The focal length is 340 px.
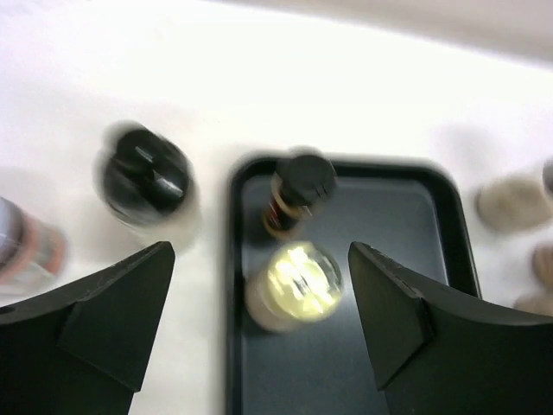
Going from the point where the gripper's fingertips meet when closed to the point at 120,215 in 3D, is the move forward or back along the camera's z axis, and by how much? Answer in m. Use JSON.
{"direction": "forward", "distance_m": 0.062}

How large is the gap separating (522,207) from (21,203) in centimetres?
47.1

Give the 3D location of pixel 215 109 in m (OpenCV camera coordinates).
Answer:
(-0.059, -0.111, 0.362)

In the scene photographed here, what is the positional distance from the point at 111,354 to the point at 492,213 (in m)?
0.387

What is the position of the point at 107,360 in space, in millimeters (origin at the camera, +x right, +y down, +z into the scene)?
(-46, 42, 95)

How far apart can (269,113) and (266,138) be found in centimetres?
3.2

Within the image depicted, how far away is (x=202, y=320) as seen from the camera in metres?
0.291

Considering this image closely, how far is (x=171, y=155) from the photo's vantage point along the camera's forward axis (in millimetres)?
210

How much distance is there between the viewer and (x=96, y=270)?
0.951 ft

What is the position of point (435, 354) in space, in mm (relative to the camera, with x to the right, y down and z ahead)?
(35, 30, 70)

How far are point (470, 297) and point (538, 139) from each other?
46.7 cm

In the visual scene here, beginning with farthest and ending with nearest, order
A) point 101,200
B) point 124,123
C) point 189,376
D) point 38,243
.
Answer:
1. point 124,123
2. point 101,200
3. point 189,376
4. point 38,243

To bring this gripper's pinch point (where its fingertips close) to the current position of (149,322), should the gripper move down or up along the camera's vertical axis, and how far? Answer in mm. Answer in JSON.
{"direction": "down", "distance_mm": 24}

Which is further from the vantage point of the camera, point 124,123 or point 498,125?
point 498,125

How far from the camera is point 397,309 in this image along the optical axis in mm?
91

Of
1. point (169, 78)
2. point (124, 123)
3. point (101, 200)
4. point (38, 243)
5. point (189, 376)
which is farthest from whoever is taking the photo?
point (169, 78)

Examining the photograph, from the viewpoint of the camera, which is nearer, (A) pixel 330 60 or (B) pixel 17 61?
(B) pixel 17 61

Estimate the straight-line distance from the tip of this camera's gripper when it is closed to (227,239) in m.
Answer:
0.149

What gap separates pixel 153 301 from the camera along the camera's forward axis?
12.9cm

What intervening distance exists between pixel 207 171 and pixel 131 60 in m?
0.156

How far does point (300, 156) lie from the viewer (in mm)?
239

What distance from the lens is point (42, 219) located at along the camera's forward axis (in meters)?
0.296

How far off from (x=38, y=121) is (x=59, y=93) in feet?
0.119

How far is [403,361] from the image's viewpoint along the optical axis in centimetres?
8.8

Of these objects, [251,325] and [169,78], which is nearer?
[251,325]

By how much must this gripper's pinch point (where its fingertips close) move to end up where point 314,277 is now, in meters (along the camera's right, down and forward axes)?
(0.033, 0.024, 0.061)

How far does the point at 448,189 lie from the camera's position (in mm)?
353
